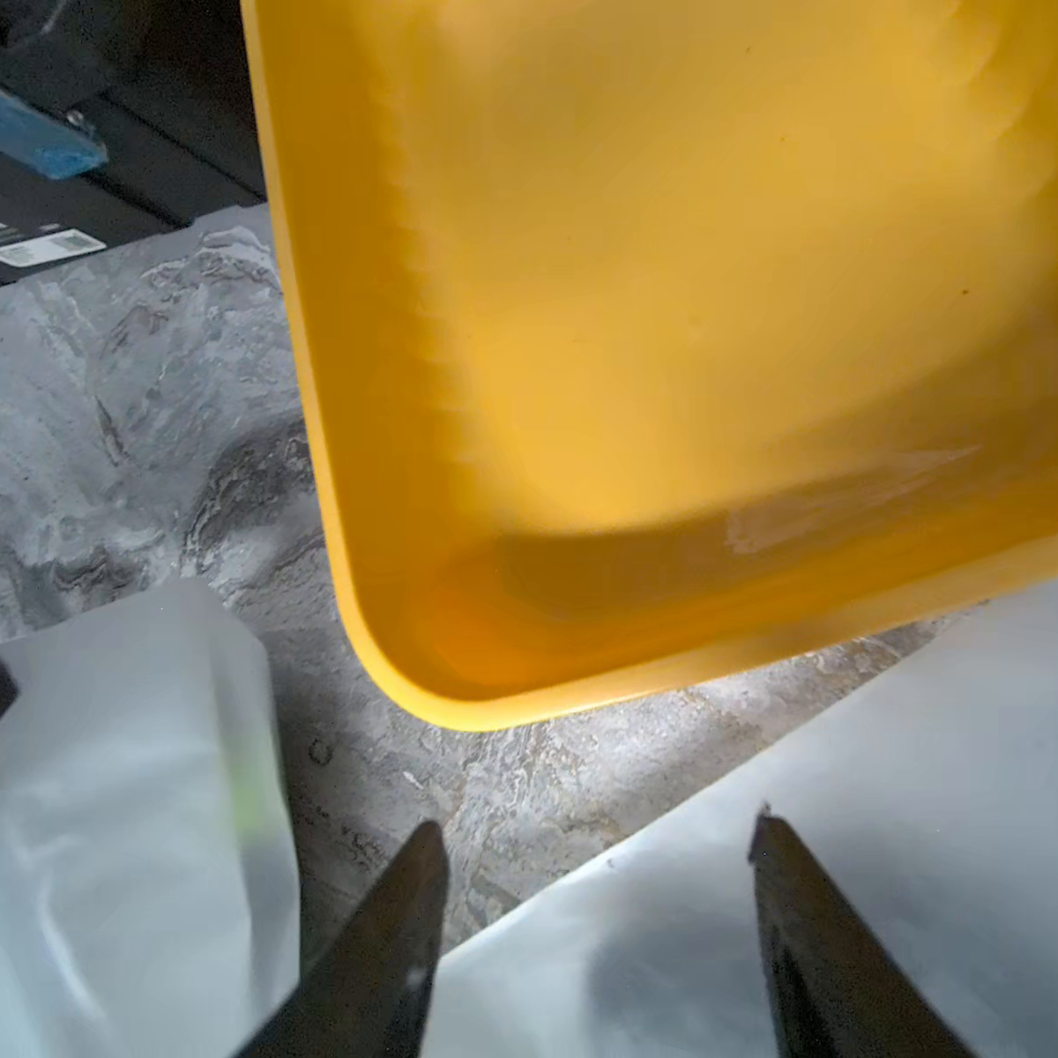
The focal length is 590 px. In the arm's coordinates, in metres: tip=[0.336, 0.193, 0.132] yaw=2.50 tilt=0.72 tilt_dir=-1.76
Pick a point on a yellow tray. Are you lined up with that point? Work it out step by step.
Yellow tray: pixel (804, 317)
Spot straight below the gripper: (733, 734)
Gap right in the image ≈ 0.031 m
Gap up in the image ≈ 0.134 m
Image right, in the arm's axes = (cos(yaw), sin(yaw)) = (cos(2.50), sin(2.50)) = (-0.801, 0.598)
Image up, in the arm's axes = (-sin(yaw), cos(yaw)) = (-0.598, -0.801)
Move = gap right × image right + gap up × image up = 0.031 × (-0.801, 0.598) + 0.134 × (-0.598, -0.801) = (-0.105, -0.089) m
New position = tip + move = (0.336, 0.193) + (-0.105, -0.089) = (0.231, 0.104) m
Distance to move = √((-0.105)² + (-0.089)²) = 0.138 m
Lined up (within 0.02 m)? 0.138 ≥ 0.02, so no
